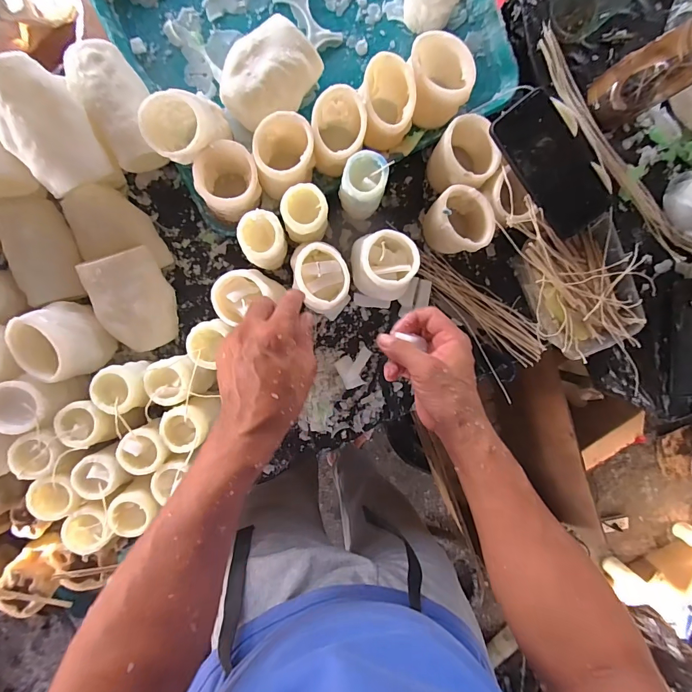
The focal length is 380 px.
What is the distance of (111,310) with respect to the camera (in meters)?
0.443

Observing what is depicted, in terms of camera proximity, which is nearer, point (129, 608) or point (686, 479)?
point (129, 608)

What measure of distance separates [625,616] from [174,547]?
37.5cm

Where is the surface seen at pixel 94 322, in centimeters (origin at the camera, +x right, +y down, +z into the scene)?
(-30.0, -2.8, 45.5)

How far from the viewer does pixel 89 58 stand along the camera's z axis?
392 millimetres

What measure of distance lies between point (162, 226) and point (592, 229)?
55.1 cm

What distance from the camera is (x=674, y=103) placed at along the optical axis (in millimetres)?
476

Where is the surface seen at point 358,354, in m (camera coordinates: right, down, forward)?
(0.018, 0.012, 0.528)

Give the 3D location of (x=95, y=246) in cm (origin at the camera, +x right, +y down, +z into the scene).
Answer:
(-29.6, -11.8, 45.1)

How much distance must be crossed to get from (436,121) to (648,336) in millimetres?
399

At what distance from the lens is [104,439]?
1.395 feet

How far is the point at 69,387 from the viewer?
1.486ft

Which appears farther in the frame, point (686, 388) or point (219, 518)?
point (686, 388)

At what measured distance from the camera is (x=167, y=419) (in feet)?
1.393

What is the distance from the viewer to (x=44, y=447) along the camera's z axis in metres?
0.414

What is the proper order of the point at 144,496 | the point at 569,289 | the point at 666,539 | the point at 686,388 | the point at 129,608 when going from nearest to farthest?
the point at 129,608 < the point at 144,496 < the point at 569,289 < the point at 686,388 < the point at 666,539

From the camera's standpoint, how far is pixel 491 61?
1.619ft

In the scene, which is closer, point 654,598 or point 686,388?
point 686,388

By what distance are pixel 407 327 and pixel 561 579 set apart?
0.261 metres

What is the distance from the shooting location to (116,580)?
289 millimetres

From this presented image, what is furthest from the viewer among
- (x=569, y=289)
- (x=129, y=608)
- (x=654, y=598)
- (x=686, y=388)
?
(x=654, y=598)

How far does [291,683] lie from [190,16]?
0.683 meters

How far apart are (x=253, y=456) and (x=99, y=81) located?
0.413 metres
